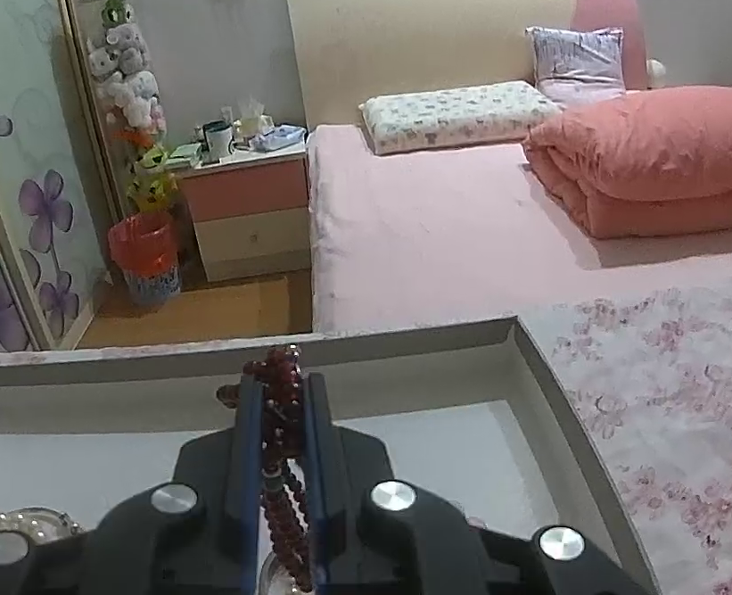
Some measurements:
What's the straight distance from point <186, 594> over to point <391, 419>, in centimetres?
Just about 21.3 cm.
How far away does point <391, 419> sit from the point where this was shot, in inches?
It's 10.7 in away.
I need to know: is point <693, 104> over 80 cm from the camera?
Yes
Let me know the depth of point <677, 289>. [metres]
I'd estimate 0.347 m.
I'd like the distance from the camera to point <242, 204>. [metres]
Point <242, 204> sits about 1.901 m away.
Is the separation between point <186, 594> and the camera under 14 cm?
Yes
